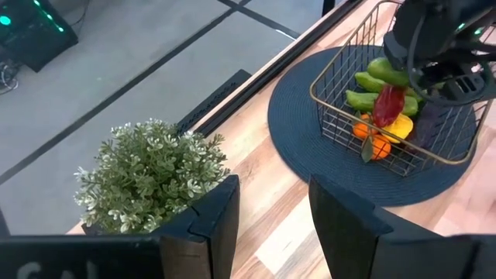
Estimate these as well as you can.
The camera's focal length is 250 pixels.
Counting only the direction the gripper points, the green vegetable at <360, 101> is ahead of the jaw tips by 36.8 centimeters.
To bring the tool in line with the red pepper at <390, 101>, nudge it right.
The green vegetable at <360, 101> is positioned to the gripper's right.
